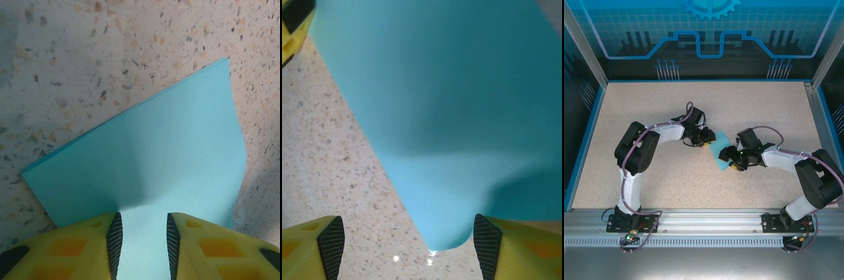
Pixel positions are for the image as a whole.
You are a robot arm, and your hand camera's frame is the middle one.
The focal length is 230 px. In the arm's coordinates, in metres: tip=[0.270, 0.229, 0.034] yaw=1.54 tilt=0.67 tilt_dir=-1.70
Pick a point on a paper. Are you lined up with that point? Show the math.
Paper: at (469, 87)
Spot straight below the gripper: (443, 195)
Offset right in the picture ≈ 0.009 m
Offset up in the picture ≈ 0.053 m
Picture right, in the arm's axes = (cos(yaw), sin(yaw)) = (cos(1.54), sin(1.54)) = (0.031, 1.000)
Picture up, in the arm's axes = (-sin(yaw), cos(yaw)) = (-1.000, 0.031)
Move = offset right × picture right + offset up × picture up = 0.009 × (0.031, 1.000) + 0.053 × (-1.000, 0.031) = (-0.053, 0.011) m
New position = tip + move = (0.270, 0.229) + (-0.053, 0.011) = (0.217, 0.240) m
Distance to move = √((-0.053)² + 0.011²) = 0.054 m
Lined up (within 0.02 m)? 0.054 ≥ 0.02, so no
